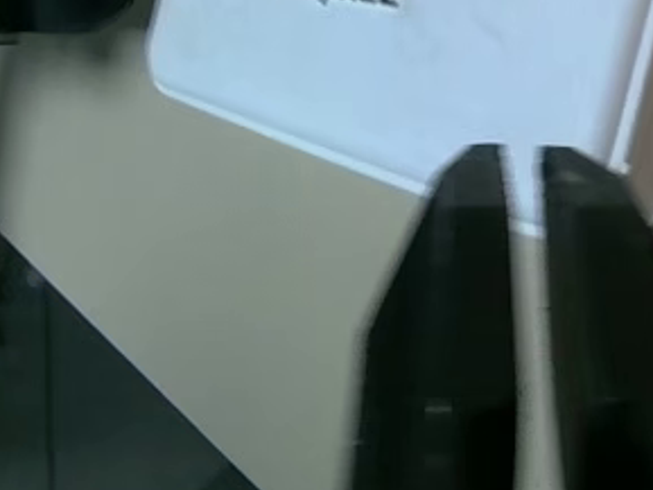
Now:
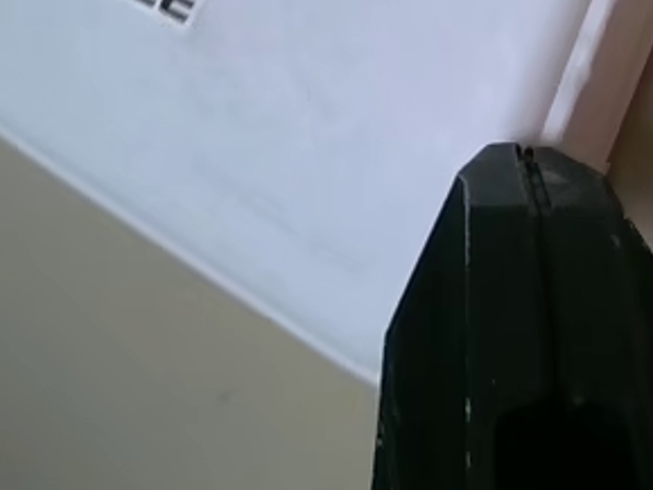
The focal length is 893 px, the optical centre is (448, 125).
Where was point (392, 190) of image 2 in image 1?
[550, 80]
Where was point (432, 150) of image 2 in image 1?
[577, 45]
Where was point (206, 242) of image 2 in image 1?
[418, 159]
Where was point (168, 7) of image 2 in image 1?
[385, 0]
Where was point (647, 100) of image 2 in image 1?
out of view
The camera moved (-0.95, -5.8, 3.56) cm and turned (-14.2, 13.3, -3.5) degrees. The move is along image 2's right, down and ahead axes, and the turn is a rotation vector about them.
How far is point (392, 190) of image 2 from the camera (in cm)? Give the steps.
Same point in image 1: (550, 80)
Lens distortion: small
With the camera's turn undone = (550, 80) rotated by (14.2, -13.3, 3.5) degrees = (350, -150)
Disparity in y = -150 - 190 = -340 px
Pixels from centre = -150 - 125 = -275 px
Depth = (focal length * move down - pixels from centre * move ahead) / disparity = (893 * (-5.8) - (-275) * 3.56) / (-340) = (-5179.4 - (-979)) / (-340) = -4200.4 / (-340) = 12.4 cm
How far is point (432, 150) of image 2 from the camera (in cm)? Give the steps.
Same point in image 1: (577, 45)
Lens distortion: small
With the camera's turn undone = (577, 45) rotated by (14.2, -13.3, 3.5) degrees = (381, -185)
Disparity in y = -185 - 150 = -335 px
Pixels from centre = -185 - 125 = -310 px
Depth = (focal length * move down - pixels from centre * move ahead) / disparity = (893 * (-5.8) - (-310) * 3.56) / (-335) = (-5179.4 - (-1103.6)) / (-335) = -4075.8 / (-335) = 12.2 cm
